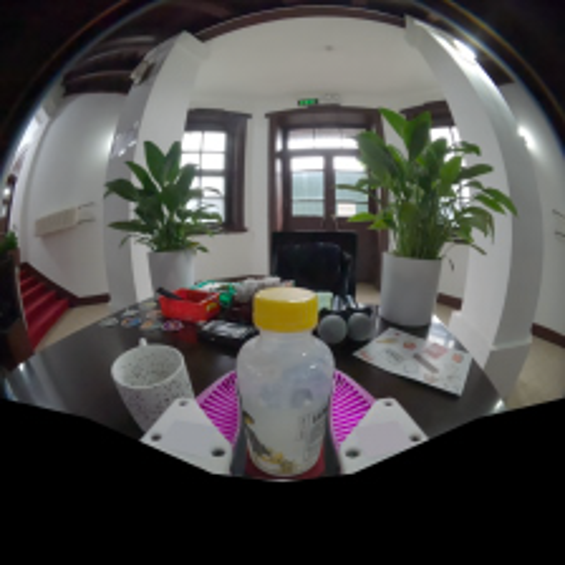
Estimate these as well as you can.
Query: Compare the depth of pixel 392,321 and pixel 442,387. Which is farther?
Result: Pixel 392,321.
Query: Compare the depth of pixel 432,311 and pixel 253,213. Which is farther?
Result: Pixel 253,213.
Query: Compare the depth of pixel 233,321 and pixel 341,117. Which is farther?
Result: Pixel 341,117.
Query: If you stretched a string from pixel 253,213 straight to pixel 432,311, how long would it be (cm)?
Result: 329.4 cm.
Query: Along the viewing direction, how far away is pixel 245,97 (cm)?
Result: 266.9 cm.
